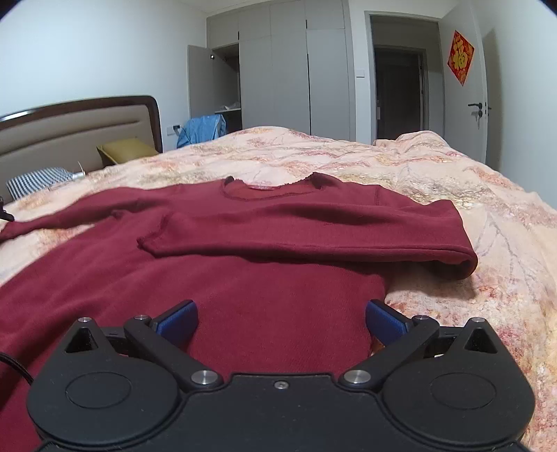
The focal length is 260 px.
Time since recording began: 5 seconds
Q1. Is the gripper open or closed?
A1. Open

Q2. Give me the depth of point x=451, y=90.
A2. 1.8 metres

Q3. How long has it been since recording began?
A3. 5 seconds

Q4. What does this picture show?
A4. A dark red long-sleeved garment lies spread on a bed with pale patterned bedding, in front of a black gripper with blue inner pads, with grey wardrobes and an open door in the background.

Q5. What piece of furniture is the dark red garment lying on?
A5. The bed

